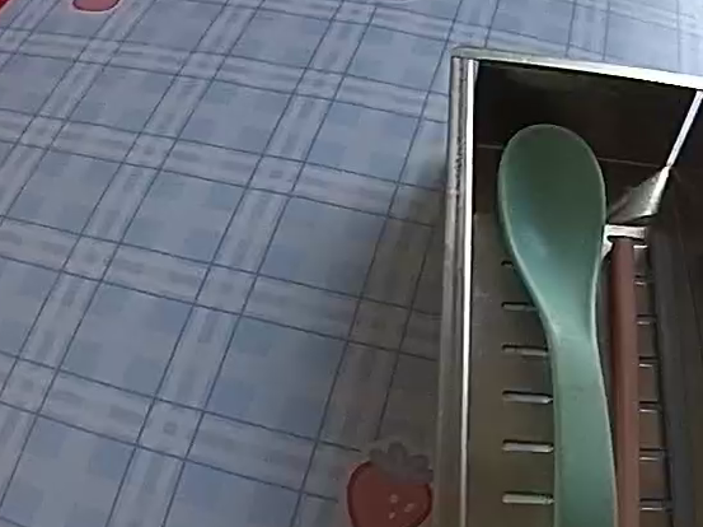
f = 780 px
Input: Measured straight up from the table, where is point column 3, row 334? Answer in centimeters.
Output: 0.0 cm.
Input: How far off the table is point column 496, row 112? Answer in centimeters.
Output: 2.0 cm.
